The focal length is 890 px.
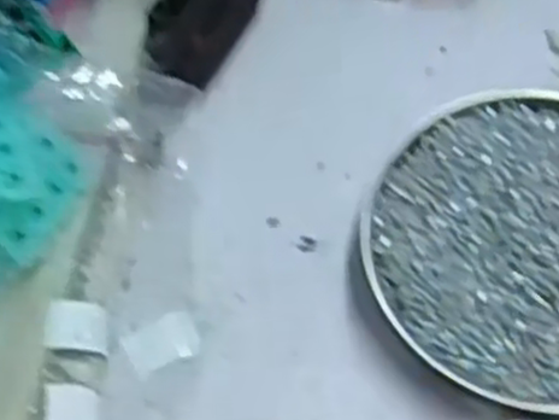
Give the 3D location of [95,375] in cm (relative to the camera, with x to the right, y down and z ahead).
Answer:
(-7.4, 6.6, 35.1)

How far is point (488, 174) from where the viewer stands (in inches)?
14.28

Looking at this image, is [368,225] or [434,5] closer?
[368,225]

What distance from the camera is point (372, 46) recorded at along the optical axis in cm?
43.4

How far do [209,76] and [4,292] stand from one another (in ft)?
0.441

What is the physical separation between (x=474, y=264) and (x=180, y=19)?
17.3 cm

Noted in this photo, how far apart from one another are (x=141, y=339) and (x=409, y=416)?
0.366 ft

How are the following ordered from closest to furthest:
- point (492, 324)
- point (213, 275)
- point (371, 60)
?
point (492, 324)
point (213, 275)
point (371, 60)

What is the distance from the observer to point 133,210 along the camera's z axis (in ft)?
1.260

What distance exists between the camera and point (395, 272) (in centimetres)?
35.1

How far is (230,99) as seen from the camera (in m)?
0.414

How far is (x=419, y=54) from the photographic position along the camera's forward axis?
43.1cm

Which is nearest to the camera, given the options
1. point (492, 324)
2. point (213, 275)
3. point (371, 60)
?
point (492, 324)

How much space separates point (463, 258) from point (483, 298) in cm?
1.8

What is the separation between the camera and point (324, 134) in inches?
16.10

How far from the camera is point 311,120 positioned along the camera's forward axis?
0.413 m

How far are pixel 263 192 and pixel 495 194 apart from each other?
0.325 ft

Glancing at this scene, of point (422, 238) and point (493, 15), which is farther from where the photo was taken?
point (493, 15)

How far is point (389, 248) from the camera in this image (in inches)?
14.05

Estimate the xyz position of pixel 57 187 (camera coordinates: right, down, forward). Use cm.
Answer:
(-9.3, -0.9, 36.7)

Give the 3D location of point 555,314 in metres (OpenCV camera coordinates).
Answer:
(0.104, 0.039, 0.339)

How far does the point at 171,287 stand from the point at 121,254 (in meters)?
0.026

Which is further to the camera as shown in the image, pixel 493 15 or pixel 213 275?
pixel 493 15
